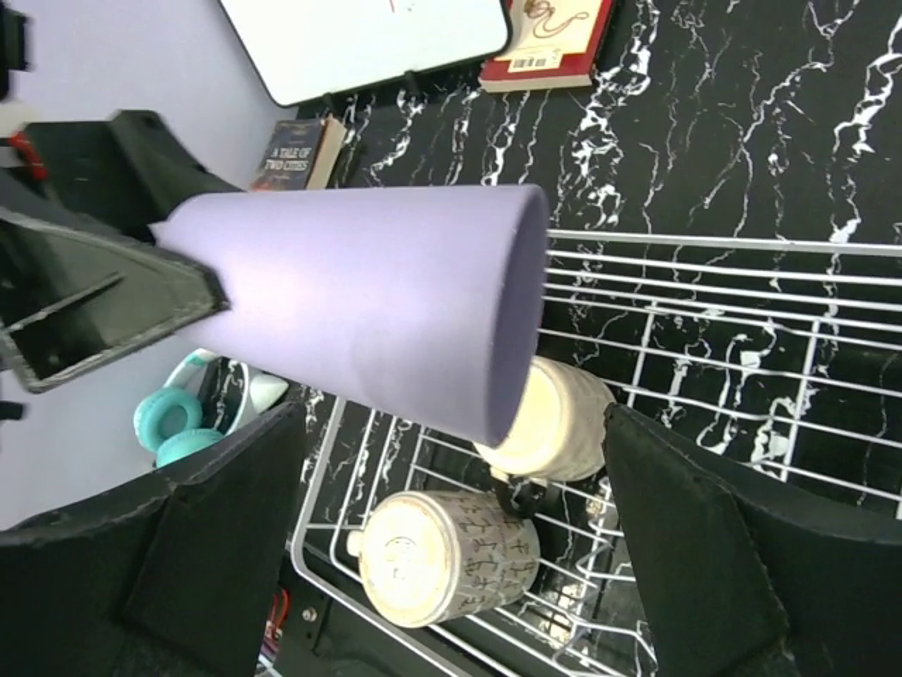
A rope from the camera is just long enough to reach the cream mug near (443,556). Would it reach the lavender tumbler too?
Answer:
Yes
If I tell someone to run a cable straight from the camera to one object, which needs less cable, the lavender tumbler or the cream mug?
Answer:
The lavender tumbler
